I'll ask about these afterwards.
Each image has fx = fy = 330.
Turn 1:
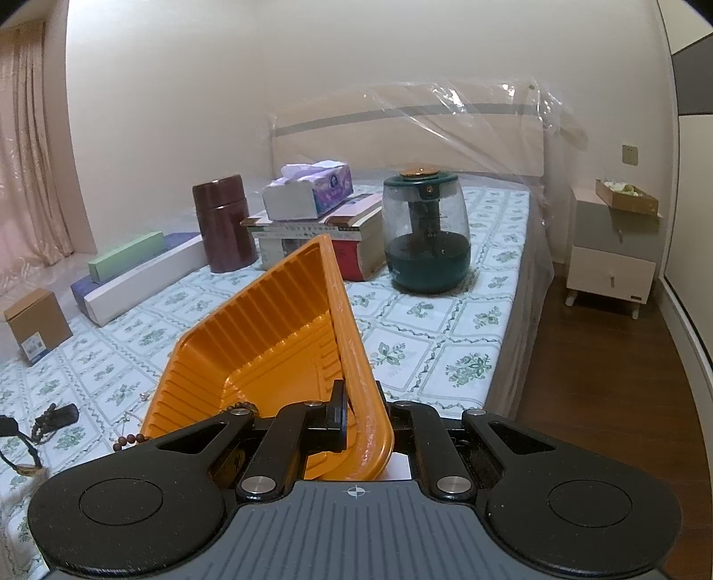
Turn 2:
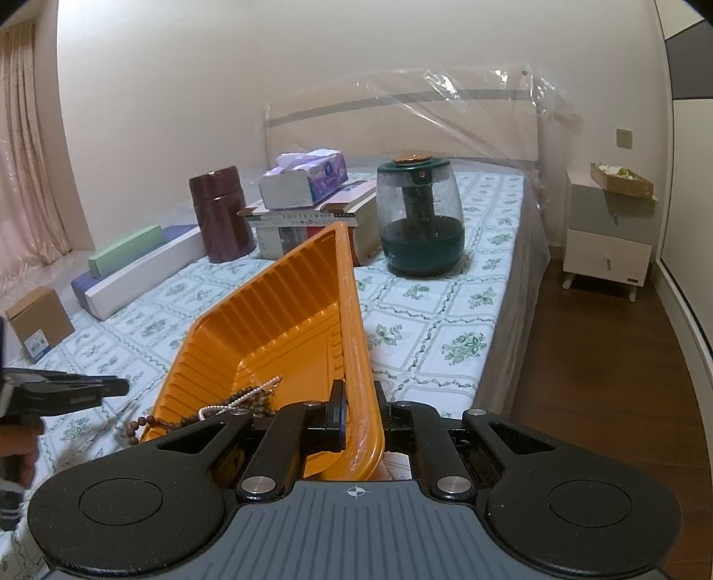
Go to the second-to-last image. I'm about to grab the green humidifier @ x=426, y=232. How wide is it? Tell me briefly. Best guess: 12.0 cm.
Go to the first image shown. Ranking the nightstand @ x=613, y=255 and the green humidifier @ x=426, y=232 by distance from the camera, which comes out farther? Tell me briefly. The nightstand is deeper.
